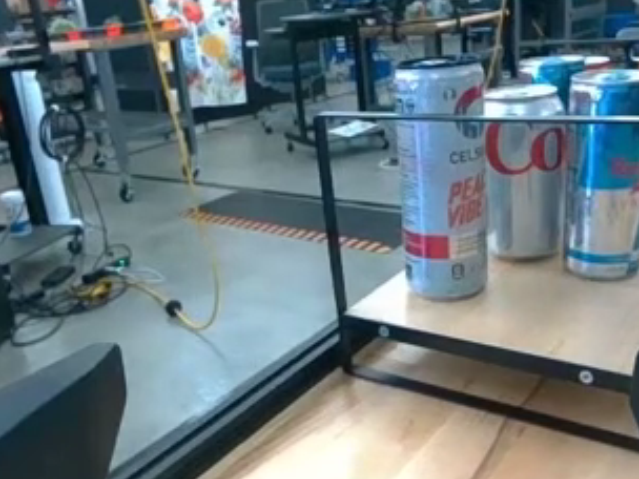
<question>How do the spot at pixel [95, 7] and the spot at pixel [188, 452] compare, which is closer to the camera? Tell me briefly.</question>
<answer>Pretty sure it's the spot at pixel [188, 452].</answer>
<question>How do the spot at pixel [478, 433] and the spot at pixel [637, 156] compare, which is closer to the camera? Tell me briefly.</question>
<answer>Pretty sure it's the spot at pixel [478, 433].</answer>
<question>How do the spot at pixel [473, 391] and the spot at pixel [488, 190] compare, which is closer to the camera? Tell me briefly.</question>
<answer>Pretty sure it's the spot at pixel [473, 391].</answer>
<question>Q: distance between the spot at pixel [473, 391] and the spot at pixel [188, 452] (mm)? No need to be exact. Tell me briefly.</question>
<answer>That's roughly 177 millimeters.</answer>
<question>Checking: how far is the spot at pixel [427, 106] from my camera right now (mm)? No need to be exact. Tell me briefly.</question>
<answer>Depth: 437 millimeters.</answer>
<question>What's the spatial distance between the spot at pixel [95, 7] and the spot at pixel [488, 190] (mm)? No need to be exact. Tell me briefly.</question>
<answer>I get 3215 millimeters.</answer>
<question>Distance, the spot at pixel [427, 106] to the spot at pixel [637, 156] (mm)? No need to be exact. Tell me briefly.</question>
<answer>Just about 143 millimeters.</answer>
